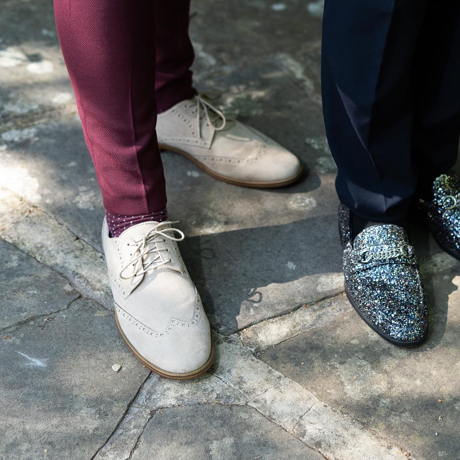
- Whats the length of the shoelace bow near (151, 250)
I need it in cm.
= 9.1
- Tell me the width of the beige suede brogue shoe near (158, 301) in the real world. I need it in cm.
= 9.5
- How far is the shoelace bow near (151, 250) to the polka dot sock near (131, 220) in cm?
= 4.2
